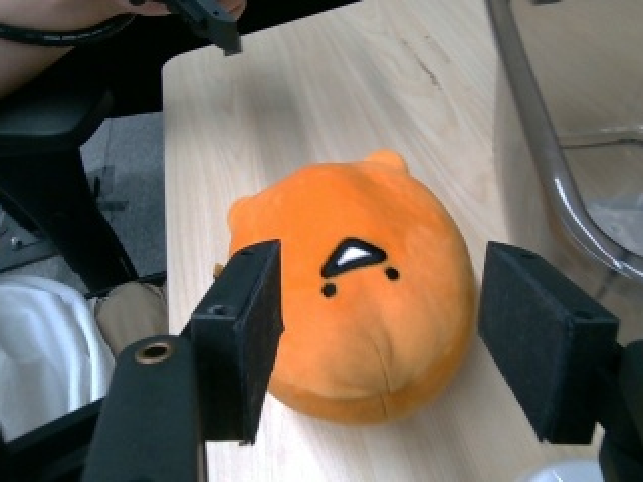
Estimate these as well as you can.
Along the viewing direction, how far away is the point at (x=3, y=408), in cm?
Roughly 28.7cm.
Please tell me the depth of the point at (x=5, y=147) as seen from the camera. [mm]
Its depth is about 391mm.
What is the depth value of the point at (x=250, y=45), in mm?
Looks like 510mm.
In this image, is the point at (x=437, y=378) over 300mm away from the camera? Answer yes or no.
no
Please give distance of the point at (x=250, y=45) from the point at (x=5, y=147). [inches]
I get 10.6in.
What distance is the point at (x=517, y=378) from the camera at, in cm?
Around 8.4cm.
